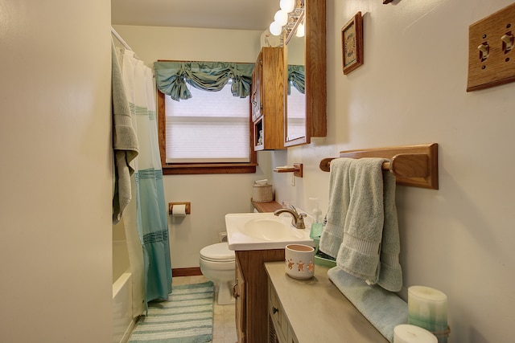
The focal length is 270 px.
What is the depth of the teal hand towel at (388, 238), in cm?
77.0
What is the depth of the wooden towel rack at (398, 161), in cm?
67.7
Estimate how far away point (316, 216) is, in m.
1.285
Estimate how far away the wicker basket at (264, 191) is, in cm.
266.4
